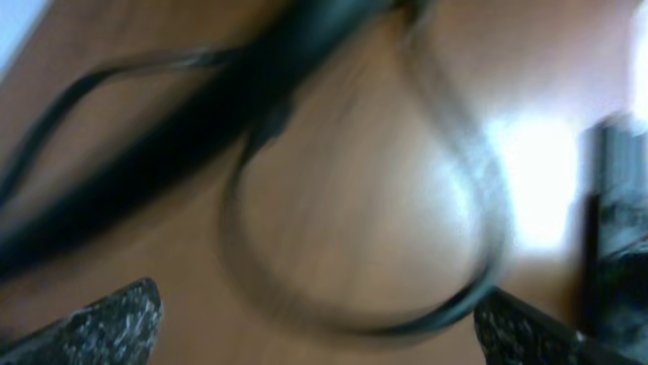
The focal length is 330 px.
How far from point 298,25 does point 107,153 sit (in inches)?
11.30

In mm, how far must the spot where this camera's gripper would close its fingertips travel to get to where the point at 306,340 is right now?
277

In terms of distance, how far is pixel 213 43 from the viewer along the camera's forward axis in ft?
1.40

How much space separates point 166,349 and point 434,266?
0.971 feet

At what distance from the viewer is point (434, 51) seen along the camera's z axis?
1.477 ft

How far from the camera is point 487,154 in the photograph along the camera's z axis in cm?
41.4

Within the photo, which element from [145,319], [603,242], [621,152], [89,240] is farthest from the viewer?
[621,152]

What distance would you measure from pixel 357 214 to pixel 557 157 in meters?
0.27

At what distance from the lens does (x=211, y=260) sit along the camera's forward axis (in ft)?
1.16

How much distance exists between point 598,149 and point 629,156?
0.03 m

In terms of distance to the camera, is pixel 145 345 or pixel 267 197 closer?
pixel 145 345

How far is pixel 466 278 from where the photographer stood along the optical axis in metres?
0.37

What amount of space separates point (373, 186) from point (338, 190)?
1.64 inches

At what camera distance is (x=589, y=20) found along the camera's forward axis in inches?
19.28

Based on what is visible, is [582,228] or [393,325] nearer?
[393,325]

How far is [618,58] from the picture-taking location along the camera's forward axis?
0.47 metres

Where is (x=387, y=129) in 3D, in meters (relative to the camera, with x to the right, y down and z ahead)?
(0.078, -0.067, 0.412)

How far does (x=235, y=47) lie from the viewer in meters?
0.43

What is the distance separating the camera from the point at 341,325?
1.136ft

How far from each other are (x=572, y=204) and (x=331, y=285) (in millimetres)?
316

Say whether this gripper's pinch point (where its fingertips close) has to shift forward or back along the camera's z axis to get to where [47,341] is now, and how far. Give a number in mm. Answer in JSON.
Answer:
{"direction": "back", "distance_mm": 36}

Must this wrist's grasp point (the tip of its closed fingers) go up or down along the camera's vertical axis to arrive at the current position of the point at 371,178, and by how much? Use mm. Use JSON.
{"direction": "up", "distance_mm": 38}

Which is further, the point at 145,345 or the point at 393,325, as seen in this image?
the point at 393,325

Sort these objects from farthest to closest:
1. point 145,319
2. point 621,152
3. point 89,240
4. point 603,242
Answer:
point 621,152 → point 603,242 → point 89,240 → point 145,319

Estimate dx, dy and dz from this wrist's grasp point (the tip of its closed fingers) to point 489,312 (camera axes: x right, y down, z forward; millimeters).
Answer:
(46, 2, -6)

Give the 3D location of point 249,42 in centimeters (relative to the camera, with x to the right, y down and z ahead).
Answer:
(-9.9, -18.5, 43.1)

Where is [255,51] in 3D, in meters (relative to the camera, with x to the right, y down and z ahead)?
(-0.090, -0.172, 0.428)
